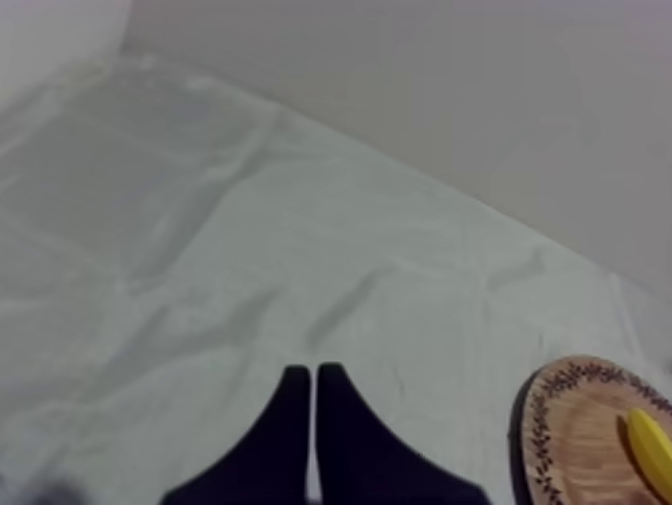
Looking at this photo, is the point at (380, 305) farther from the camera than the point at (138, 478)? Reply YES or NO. YES
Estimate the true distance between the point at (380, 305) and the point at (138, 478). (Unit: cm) Straight line: 25.4 cm.
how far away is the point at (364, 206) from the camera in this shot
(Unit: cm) I'd say 56.2 cm.
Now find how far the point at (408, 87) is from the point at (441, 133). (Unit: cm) 7.4 cm
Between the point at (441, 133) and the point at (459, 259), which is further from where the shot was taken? The point at (441, 133), it's more distant.
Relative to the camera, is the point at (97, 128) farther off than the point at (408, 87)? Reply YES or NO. NO
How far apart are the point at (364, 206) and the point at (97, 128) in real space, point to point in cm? About 29.8 cm, straight-line.
